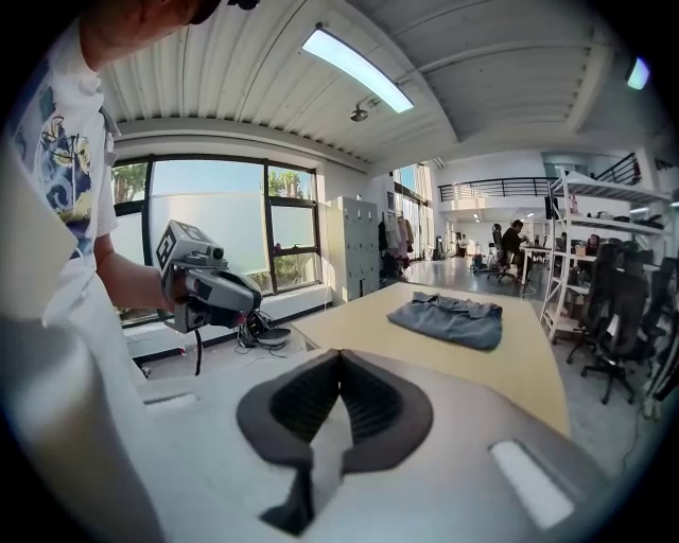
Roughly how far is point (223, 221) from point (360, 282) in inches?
92.17

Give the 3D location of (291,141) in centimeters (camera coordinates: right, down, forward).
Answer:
(-75.7, -196.8, 194.3)

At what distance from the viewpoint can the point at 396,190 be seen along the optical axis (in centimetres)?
461.5

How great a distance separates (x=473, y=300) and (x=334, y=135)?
2854 millimetres

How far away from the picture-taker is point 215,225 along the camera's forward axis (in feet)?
6.031

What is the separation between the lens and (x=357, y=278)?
2.679 meters

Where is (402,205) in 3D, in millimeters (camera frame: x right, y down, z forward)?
(2014, -2238, 4880)

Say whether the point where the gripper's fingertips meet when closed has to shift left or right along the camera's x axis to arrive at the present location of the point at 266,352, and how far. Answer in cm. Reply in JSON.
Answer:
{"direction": "left", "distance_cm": 83.8}

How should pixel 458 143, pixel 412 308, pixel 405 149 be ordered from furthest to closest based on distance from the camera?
1. pixel 405 149
2. pixel 458 143
3. pixel 412 308

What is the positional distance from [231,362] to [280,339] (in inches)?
23.75

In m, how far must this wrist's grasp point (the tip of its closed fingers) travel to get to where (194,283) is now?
0.193

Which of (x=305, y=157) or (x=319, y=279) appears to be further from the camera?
(x=319, y=279)

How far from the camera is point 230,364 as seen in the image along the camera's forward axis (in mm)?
1345

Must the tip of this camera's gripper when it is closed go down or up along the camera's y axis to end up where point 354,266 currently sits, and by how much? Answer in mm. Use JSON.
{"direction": "up", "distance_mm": 152}

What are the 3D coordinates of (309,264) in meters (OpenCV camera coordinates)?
(-0.612, -0.153, 2.973)

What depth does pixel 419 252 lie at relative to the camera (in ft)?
19.494

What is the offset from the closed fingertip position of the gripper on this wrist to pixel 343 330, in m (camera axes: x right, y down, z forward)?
(0.013, 0.195, 0.558)

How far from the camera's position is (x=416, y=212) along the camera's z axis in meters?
5.630

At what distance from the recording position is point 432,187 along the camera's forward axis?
5.906m

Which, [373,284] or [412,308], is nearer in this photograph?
[412,308]

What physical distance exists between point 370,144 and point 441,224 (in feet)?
18.000

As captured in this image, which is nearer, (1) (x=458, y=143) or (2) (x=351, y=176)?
(1) (x=458, y=143)

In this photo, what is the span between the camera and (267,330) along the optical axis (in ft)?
6.520

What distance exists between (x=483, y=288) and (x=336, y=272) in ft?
8.889

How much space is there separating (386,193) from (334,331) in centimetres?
408.0

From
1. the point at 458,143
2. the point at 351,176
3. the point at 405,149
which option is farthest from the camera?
the point at 351,176

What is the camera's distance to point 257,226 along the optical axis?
2228 mm
